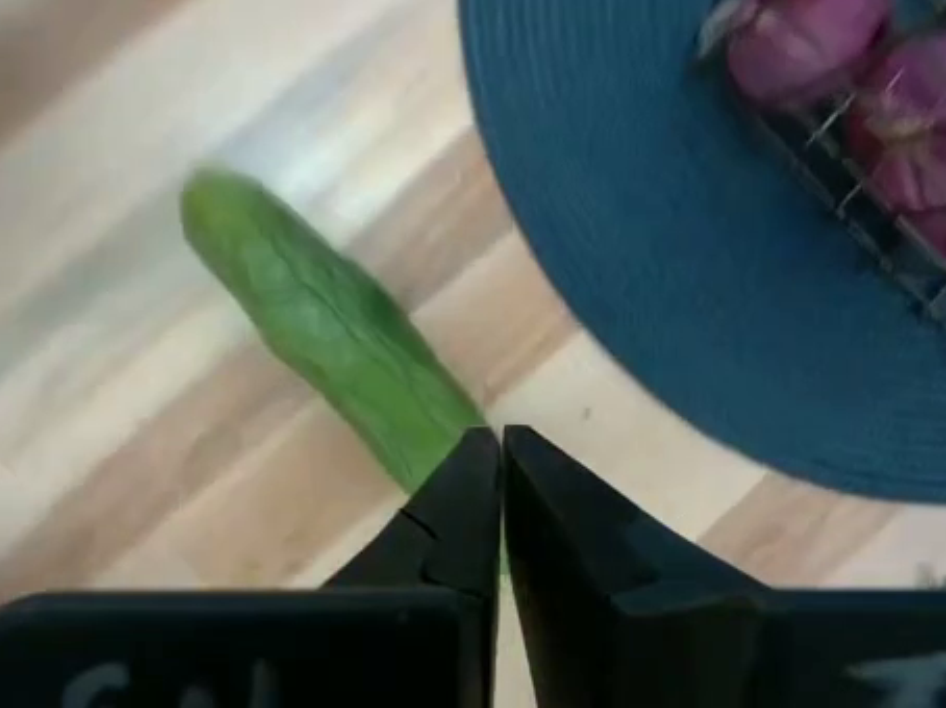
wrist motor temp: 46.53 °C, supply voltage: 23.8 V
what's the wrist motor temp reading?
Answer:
46.53 °C
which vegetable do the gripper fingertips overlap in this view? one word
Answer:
Cucumber
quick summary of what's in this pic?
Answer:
Black gripper fingers are over a green cucumber on a striped wooden surface, next to a round blue mat with a wire basket of purple-red onions on it.
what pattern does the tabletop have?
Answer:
It has diagonal stripes of lighter and darker wood.
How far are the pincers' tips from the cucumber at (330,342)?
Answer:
10.7 cm.
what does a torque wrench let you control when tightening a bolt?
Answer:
How much torque is applied
